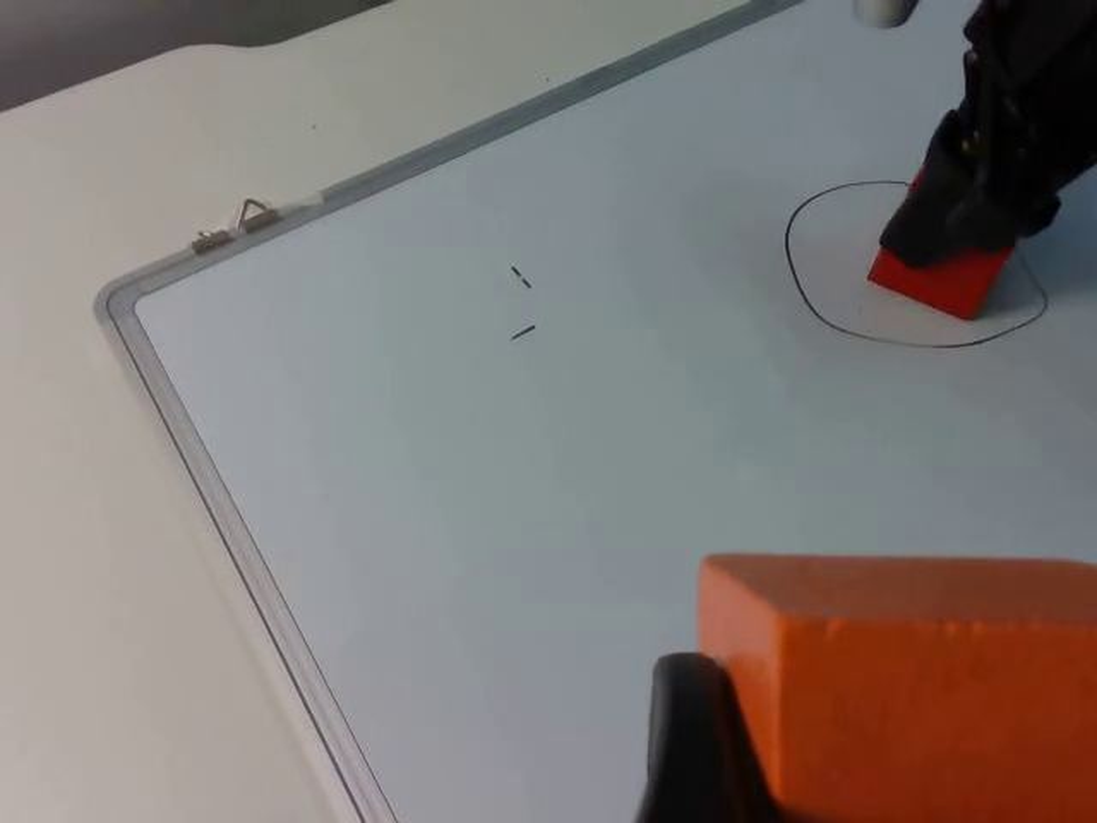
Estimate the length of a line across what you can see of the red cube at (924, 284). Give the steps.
True size ≈ 5.0 cm
Endpoints: (878, 285), (993, 283)
Size in the image = sqrt((993 - 878)^2 + (285 - 283)^2) = 115 px
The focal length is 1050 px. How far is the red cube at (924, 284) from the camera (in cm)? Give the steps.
Distance = focal length * true size / size in the image = 1050 * 5.0 / 115 = 45.7 cm
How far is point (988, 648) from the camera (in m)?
0.091
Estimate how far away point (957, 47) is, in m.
0.593
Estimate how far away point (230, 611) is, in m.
0.422
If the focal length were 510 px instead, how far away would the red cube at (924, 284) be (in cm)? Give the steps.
Distance = focal length * true size / size in the image = 510 * 5.0 / 115 = 22.2 cm
